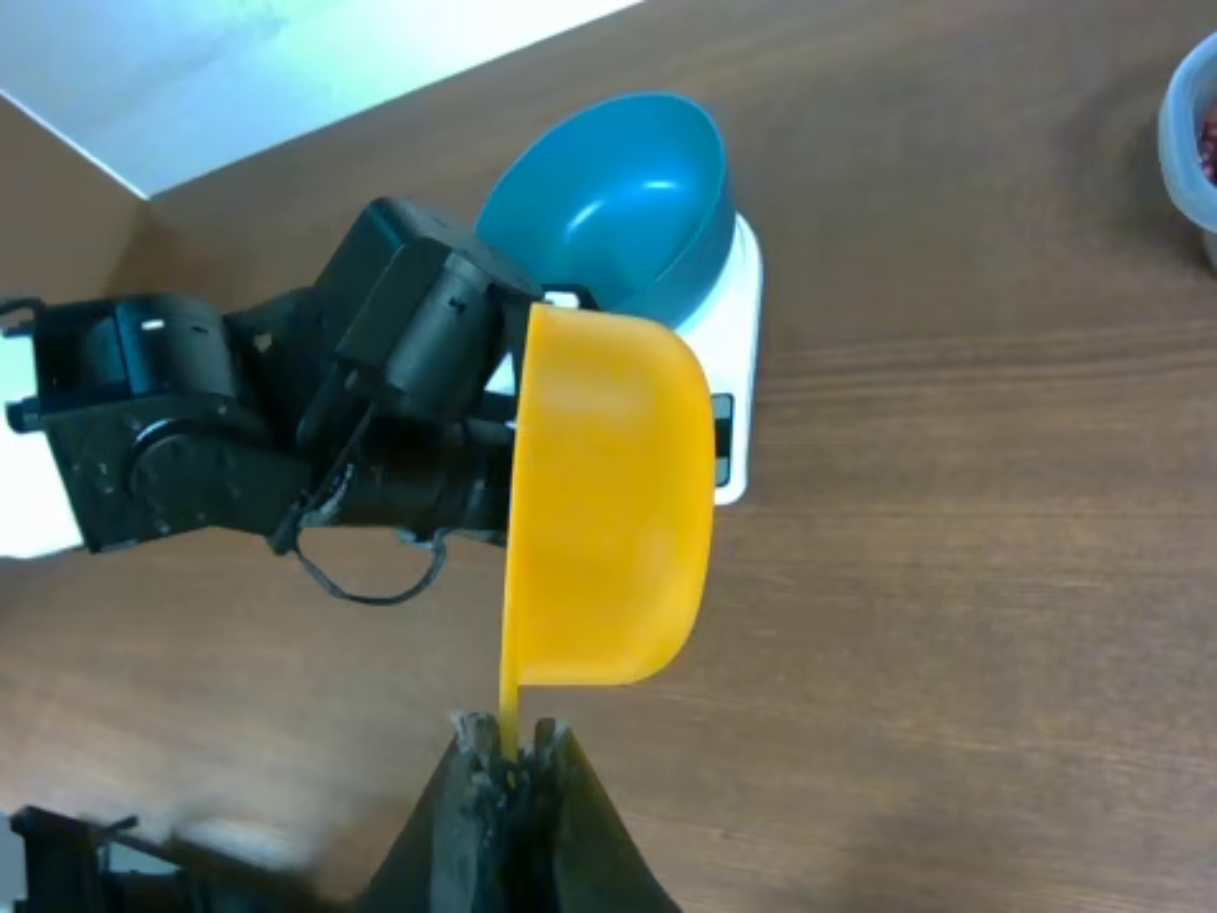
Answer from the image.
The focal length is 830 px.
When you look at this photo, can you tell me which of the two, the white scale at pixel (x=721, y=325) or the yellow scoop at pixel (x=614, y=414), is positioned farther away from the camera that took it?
white scale

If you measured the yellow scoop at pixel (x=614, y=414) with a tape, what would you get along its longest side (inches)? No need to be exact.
2

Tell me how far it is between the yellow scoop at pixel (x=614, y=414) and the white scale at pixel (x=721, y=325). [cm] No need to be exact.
41

